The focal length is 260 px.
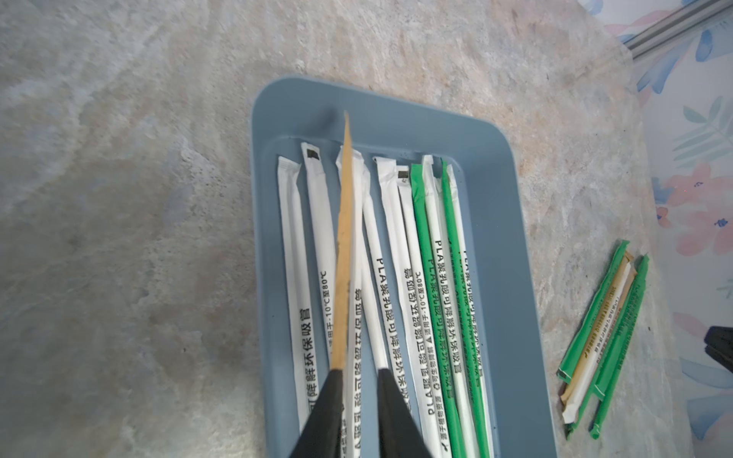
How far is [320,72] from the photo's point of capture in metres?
0.172

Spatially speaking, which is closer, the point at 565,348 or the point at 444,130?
the point at 444,130

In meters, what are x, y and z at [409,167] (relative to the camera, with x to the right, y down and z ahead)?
(0.035, -0.044, 0.189)

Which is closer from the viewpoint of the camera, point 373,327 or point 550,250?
point 373,327

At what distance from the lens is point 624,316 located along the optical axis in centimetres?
30.7

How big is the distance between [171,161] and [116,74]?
4.4cm

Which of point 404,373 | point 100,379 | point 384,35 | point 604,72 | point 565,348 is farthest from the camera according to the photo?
point 604,72

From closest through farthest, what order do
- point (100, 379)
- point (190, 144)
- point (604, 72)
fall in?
point (100, 379) < point (190, 144) < point (604, 72)

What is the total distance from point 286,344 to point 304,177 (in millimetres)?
88

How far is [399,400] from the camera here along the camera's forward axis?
0.248 feet

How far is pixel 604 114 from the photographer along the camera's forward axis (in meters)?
0.381

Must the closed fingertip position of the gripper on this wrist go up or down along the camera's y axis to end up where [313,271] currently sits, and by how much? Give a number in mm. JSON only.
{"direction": "up", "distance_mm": 29}

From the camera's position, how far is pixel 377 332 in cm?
15.1

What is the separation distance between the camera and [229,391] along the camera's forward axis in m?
0.126

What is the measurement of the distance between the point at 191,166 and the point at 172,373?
0.305ft

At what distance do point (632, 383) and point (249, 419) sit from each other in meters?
0.423

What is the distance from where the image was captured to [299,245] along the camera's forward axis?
143mm

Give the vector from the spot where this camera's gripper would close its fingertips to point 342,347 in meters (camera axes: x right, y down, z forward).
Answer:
(-0.010, 0.003, 0.033)

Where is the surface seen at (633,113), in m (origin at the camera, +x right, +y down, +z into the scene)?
(0.465, -0.191, 0.440)

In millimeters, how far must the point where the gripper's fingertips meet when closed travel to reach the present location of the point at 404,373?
80

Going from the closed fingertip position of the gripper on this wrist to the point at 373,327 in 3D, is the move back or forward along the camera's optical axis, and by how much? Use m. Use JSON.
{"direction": "forward", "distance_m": 0.055}

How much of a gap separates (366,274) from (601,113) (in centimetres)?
45.3

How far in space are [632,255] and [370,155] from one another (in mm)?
415

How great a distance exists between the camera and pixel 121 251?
11.5 cm

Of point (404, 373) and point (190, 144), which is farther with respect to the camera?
point (404, 373)

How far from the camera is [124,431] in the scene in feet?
0.354

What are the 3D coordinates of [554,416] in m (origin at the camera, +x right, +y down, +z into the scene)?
(0.173, 0.156, 0.231)
